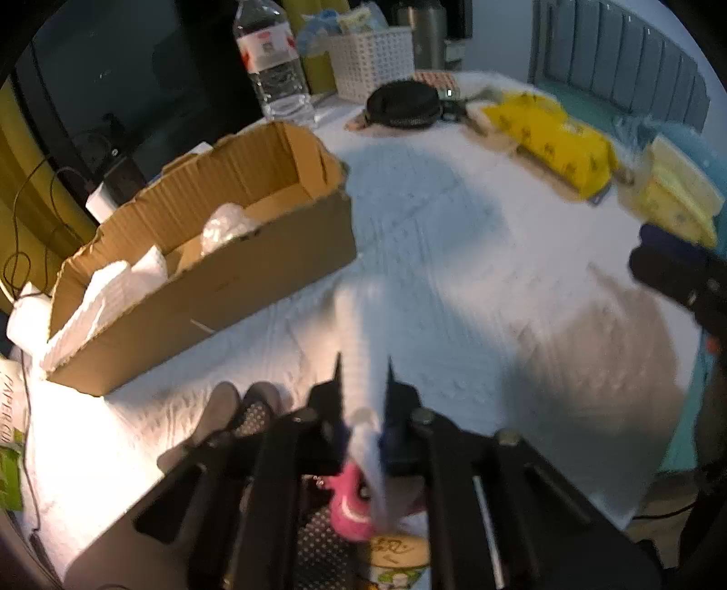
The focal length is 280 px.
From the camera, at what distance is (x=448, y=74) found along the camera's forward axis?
0.284 meters

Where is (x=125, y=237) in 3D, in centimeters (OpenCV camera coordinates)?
(-21.1, -5.1, 18.0)

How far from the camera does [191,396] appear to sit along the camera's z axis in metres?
0.148

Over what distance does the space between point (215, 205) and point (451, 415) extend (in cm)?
23.8

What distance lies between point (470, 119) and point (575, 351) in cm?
27.8

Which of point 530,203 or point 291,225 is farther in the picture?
point 530,203

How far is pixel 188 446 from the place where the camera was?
0.120m

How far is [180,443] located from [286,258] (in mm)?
131

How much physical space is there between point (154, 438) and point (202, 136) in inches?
32.45

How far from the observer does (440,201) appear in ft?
0.672

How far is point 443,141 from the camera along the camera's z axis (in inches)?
9.97

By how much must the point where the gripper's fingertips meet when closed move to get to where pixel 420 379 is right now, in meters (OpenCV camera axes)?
(0.032, 0.010, 0.009)

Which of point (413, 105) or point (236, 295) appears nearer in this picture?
point (236, 295)

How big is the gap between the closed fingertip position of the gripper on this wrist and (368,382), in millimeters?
40

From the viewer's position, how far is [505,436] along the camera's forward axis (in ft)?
0.219

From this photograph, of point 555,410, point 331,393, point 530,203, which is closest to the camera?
point 331,393

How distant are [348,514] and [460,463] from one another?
0.141 feet

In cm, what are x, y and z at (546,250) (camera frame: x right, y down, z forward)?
(13.5, -3.1, 16.9)

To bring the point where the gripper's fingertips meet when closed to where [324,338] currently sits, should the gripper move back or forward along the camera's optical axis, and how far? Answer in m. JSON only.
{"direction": "forward", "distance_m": 0.029}

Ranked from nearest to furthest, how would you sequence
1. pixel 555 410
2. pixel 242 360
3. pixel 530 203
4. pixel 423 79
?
1. pixel 555 410
2. pixel 242 360
3. pixel 530 203
4. pixel 423 79

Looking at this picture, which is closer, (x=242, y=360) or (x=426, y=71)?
(x=242, y=360)

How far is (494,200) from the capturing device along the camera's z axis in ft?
0.653

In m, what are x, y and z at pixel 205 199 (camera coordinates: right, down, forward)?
(-0.133, -0.081, 0.203)

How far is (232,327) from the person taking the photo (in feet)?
0.563

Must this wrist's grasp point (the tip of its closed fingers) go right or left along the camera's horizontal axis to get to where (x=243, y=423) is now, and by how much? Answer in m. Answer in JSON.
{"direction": "left", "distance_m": 0.062}

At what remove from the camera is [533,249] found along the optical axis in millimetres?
171

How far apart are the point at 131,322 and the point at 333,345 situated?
11.8 centimetres
